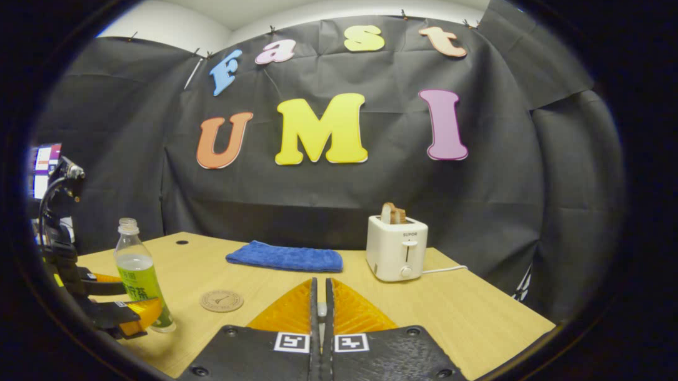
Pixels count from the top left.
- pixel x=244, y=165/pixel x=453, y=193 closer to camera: pixel x=453, y=193
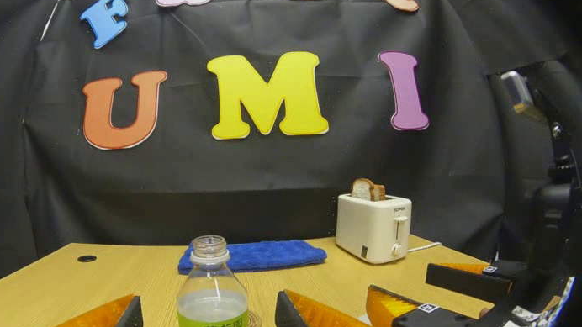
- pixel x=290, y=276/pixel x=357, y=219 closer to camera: pixel x=290, y=276
